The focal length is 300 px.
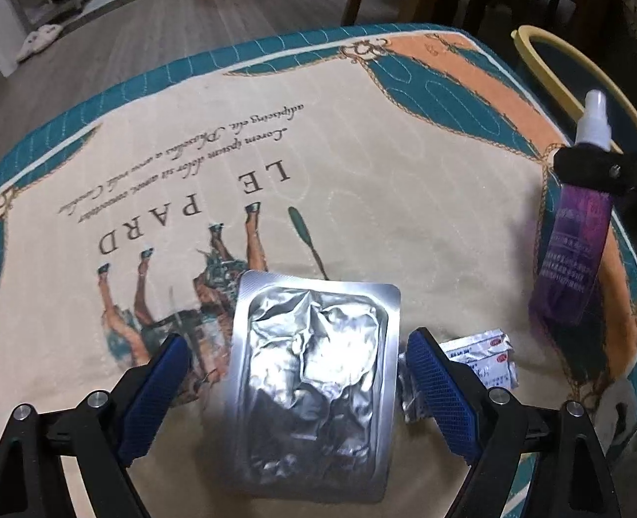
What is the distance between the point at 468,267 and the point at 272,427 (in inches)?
4.59

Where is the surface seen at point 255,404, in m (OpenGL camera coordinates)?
(-0.023, -0.056, -0.105)

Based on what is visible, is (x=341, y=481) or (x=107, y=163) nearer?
(x=341, y=481)

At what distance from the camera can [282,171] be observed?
0.156 metres

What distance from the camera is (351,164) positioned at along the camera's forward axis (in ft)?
0.523

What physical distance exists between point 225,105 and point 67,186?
120 mm

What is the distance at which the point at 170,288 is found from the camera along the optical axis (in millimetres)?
129

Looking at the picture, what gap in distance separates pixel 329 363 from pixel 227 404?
44 millimetres

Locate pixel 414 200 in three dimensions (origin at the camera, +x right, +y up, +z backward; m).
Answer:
(0.051, 0.031, -0.153)

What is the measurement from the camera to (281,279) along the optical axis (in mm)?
129

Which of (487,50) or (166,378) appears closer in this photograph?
(166,378)

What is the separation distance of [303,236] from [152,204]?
0.274ft

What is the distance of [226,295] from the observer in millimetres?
131

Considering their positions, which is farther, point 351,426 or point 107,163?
point 107,163

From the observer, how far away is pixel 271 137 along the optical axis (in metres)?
0.163

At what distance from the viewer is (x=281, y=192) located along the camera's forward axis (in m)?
0.151

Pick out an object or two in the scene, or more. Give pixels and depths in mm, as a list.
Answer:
- foil blister pack [311,387]: 107 mm

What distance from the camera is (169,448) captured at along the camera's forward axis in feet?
0.336
